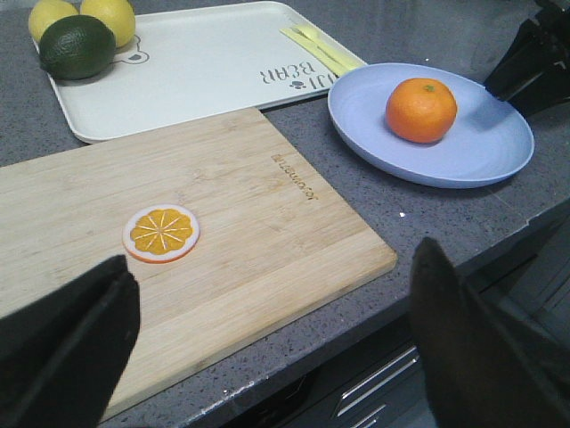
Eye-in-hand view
How far is the spot at (386, 47) away from the spot at (244, 33)? [mm] Use a full sentence. -> Measured point to point, the spot at (386, 47) and the spot at (244, 33) are 211 mm apart.
closer one? the spot at (190, 252) / the spot at (244, 33)
Use a full sentence. -> In the depth comparison of the spot at (190, 252) and the spot at (244, 33), the closer one is the spot at (190, 252).
how far is it the spot at (190, 252) to the spot at (158, 142)
[mm] Use a full sentence. -> A string stretched from the spot at (190, 252) to the spot at (158, 142) would measure 140 mm.
